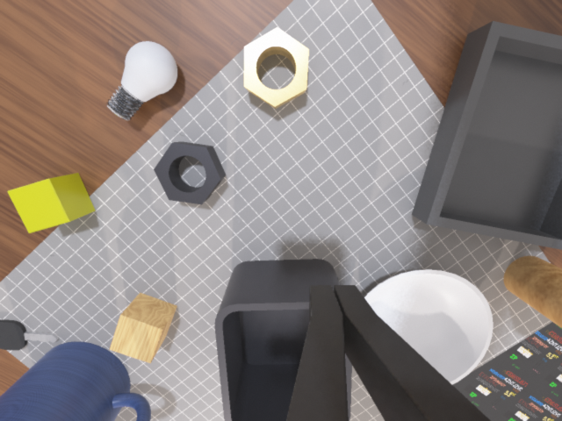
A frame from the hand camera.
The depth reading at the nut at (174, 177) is 211 mm.
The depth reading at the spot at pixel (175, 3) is 195 mm.
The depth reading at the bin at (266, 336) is 253 mm.
